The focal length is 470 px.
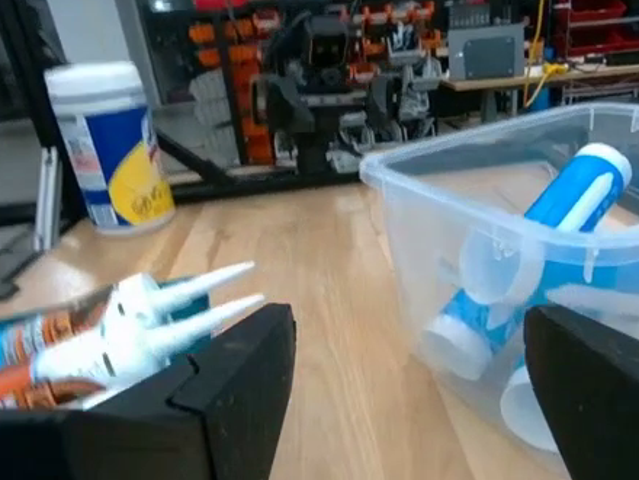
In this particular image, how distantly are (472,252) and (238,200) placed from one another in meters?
0.545

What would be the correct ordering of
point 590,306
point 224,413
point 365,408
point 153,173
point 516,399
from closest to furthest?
1. point 224,413
2. point 590,306
3. point 516,399
4. point 365,408
5. point 153,173

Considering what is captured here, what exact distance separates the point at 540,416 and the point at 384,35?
7.348ft

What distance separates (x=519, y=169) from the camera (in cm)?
35.2

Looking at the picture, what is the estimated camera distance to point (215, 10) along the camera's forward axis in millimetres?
2566

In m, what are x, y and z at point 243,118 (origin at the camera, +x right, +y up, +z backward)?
(-0.445, 0.721, -2.852)

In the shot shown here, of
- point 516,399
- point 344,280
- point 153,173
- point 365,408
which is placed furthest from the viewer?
point 153,173

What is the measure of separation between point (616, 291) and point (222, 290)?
1.203ft

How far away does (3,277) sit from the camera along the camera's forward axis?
578 millimetres

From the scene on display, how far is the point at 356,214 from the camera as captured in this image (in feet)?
2.045

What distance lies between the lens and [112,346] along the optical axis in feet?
0.900

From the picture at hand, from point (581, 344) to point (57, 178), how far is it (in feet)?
2.438

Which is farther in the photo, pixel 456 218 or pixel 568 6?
pixel 568 6

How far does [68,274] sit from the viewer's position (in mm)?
572

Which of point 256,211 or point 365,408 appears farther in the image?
point 256,211

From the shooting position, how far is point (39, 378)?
0.270 m

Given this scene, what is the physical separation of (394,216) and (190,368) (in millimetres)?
231

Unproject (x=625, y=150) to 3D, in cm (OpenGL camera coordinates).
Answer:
(25.8, 7.5, -37.3)

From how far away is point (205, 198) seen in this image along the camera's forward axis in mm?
747

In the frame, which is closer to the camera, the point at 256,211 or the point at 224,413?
the point at 224,413

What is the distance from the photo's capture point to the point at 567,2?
3637mm

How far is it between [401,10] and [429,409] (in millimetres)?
2202

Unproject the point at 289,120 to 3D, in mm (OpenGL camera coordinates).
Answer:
(-32, 134, -533)
